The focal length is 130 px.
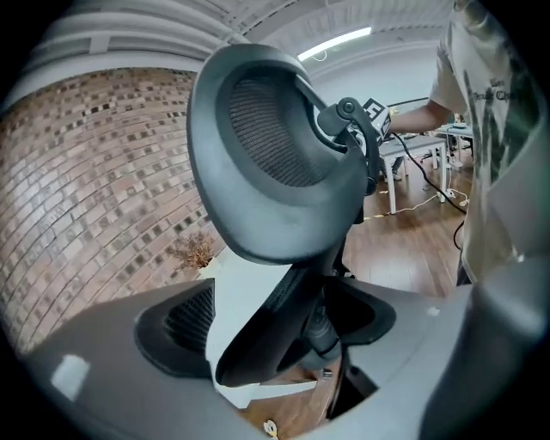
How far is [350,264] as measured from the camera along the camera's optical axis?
3.546 feet

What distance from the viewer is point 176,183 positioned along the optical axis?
2.076 feet

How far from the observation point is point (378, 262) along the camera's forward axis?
0.93 m

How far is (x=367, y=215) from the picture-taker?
4.834 feet

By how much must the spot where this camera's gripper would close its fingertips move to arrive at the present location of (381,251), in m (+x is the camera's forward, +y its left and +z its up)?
(0.886, -0.986, -0.265)

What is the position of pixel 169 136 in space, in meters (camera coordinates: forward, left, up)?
(0.598, 0.662, 0.513)

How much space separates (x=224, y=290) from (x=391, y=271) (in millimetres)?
1209

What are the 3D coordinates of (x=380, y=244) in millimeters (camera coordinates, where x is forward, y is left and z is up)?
(1056, -1034, -266)

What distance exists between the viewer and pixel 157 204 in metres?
0.53

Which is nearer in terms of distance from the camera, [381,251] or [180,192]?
[180,192]

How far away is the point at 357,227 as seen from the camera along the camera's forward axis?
1.42 metres

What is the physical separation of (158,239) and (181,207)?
219 millimetres

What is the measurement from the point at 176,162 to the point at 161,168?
0.11 metres

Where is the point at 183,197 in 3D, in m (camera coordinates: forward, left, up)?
(0.662, 0.537, 0.120)

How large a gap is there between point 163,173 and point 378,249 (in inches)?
69.44

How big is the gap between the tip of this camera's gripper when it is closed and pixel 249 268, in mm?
534

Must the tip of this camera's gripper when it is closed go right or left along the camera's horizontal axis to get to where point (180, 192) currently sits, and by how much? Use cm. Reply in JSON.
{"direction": "left", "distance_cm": 56.0}

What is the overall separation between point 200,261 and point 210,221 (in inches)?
12.45

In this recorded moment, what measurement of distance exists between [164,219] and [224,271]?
421 millimetres

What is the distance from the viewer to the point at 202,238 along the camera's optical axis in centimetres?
72.2

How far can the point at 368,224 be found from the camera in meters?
1.35

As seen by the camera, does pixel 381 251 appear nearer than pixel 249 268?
No

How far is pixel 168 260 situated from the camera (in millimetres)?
531
